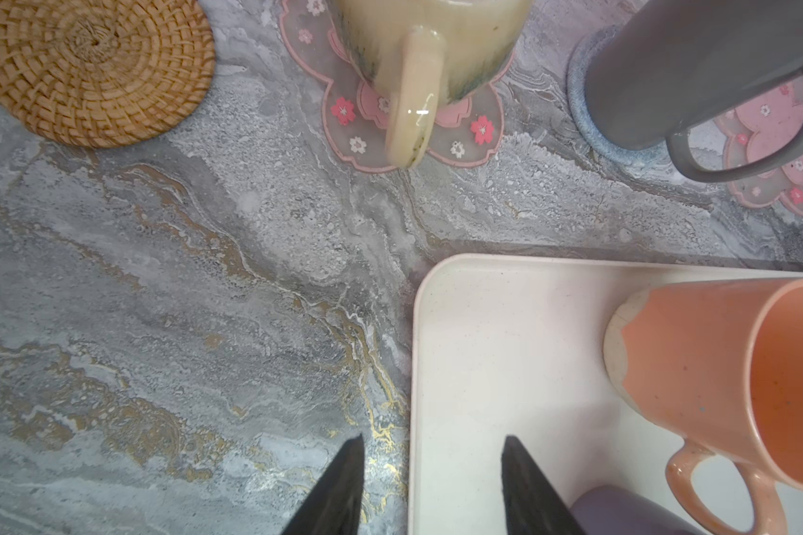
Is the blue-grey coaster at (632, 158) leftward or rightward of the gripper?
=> Right
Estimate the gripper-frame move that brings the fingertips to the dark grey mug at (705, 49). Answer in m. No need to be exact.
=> Right by 0.14 m / up by 0.11 m / forward by 0.13 m
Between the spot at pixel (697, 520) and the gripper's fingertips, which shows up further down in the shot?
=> The spot at pixel (697, 520)
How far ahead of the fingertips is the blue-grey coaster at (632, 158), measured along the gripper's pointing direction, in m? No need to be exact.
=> About 0.19 m
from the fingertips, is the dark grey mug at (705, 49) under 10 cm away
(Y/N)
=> N
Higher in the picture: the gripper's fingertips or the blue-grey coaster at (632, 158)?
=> The blue-grey coaster at (632, 158)
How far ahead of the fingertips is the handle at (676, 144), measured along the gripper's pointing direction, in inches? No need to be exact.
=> About 6 in
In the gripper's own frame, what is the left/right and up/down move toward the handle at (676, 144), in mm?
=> Right by 164 mm / up by 63 mm
